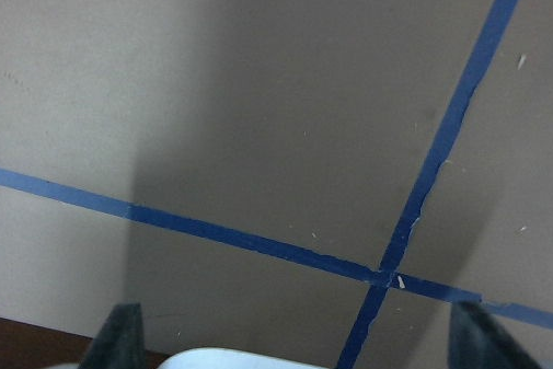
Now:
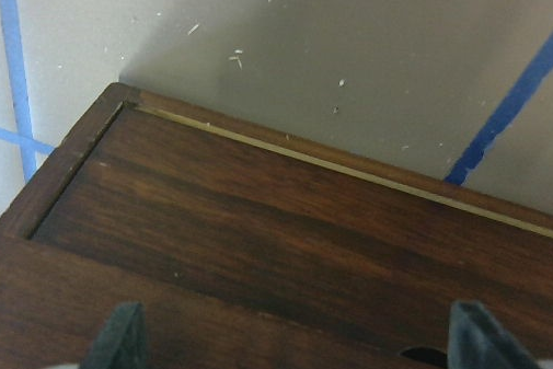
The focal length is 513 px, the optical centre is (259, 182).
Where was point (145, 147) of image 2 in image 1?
out of view
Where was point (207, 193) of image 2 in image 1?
out of view
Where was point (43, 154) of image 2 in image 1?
out of view
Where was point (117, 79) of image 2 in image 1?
out of view
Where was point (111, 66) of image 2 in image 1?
out of view
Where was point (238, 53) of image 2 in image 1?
out of view
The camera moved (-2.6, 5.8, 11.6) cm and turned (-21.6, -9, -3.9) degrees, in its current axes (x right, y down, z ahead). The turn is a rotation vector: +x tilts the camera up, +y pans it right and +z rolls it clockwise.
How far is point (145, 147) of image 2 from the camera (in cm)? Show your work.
Same point in image 1: out of view, so can't triangulate
Depth ~ 23.8 cm
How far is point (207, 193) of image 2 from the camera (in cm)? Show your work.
Same point in image 1: out of view, so can't triangulate
Depth ~ 22.6 cm
